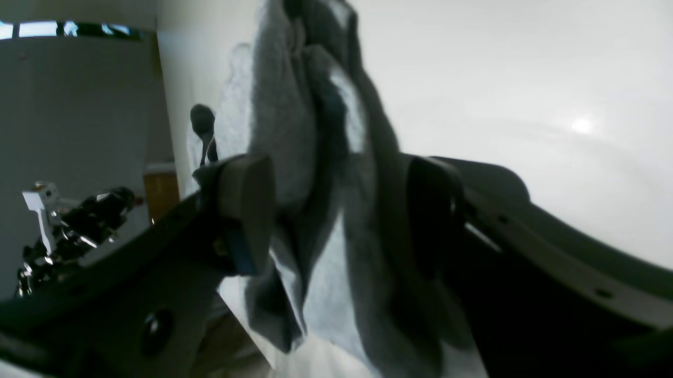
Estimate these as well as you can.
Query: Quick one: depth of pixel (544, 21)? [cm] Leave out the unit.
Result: 7.3
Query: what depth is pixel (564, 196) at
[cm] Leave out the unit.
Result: 7.5
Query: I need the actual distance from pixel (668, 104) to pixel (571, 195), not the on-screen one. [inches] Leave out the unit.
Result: 1.0
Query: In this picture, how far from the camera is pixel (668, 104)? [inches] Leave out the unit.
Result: 2.2
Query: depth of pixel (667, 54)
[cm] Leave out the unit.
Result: 5.6
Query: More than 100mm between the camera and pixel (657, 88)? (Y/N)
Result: N
